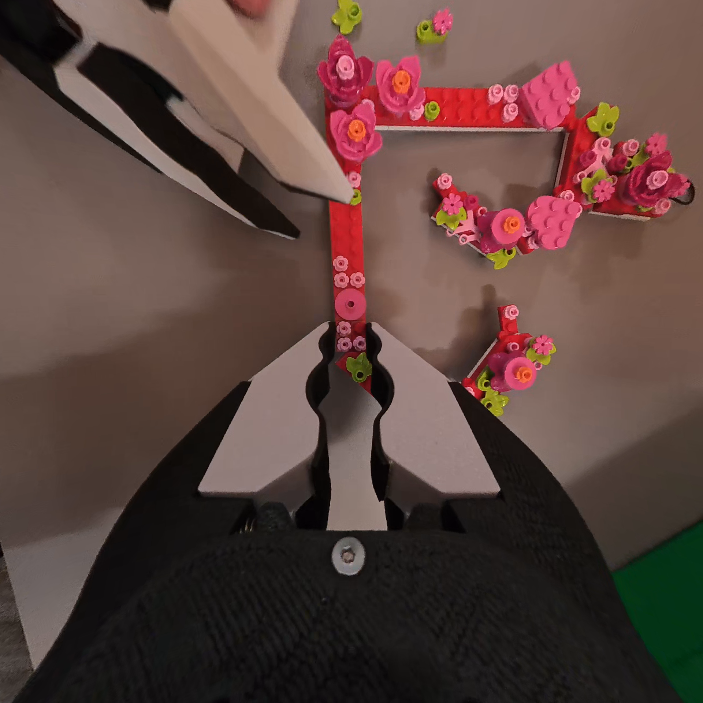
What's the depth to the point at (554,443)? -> 188 millimeters
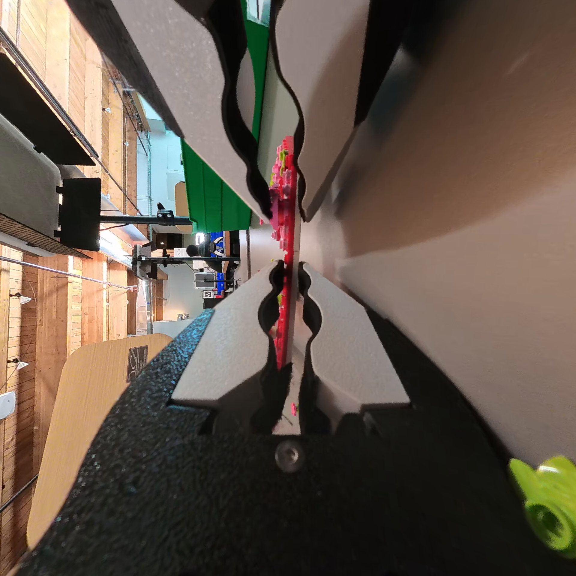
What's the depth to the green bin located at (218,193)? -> 382 millimeters
